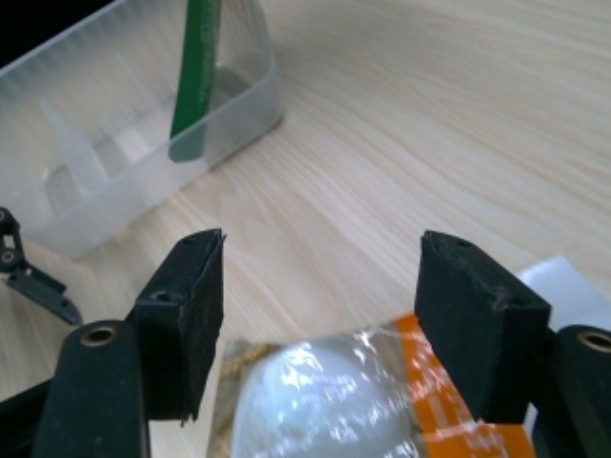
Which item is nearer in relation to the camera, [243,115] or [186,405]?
[186,405]

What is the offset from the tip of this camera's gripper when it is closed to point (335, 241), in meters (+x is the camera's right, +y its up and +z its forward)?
(0.017, 0.001, 0.158)

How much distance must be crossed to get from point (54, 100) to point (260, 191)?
207 mm

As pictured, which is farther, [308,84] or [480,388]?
[308,84]

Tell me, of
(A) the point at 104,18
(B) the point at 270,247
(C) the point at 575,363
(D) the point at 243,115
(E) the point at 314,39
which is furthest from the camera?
(E) the point at 314,39

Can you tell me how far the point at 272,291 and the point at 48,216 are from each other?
0.224 meters

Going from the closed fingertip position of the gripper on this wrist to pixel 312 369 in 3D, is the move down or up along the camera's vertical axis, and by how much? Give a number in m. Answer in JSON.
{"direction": "down", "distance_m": 0.056}

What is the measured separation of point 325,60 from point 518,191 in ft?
0.685

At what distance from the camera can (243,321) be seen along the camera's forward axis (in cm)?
25.5

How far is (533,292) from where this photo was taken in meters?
0.074

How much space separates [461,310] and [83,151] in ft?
1.255

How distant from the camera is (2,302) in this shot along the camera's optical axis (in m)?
0.308

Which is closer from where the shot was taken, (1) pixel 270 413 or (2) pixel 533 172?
(1) pixel 270 413

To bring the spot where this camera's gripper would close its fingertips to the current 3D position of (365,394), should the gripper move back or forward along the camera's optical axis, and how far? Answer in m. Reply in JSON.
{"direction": "forward", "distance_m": 0.074}

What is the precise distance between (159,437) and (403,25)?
1.235 feet

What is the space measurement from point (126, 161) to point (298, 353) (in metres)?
0.261

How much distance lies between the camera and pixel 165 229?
31.1cm

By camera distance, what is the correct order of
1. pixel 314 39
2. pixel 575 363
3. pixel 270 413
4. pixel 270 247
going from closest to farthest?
pixel 575 363 → pixel 270 413 → pixel 270 247 → pixel 314 39

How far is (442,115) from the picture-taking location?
30.8 centimetres

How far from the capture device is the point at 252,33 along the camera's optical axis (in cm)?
32.1

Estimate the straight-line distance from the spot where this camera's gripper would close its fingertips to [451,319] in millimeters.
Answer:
39

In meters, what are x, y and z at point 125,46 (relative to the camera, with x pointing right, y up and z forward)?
(-0.160, 0.161, 0.356)

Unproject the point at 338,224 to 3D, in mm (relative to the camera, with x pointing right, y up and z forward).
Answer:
(22, 3, 278)

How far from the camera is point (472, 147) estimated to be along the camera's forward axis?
28.5 centimetres

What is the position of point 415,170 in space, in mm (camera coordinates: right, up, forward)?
(74, 40, 287)

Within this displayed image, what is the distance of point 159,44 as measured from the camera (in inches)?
14.60

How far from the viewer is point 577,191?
25.0 centimetres
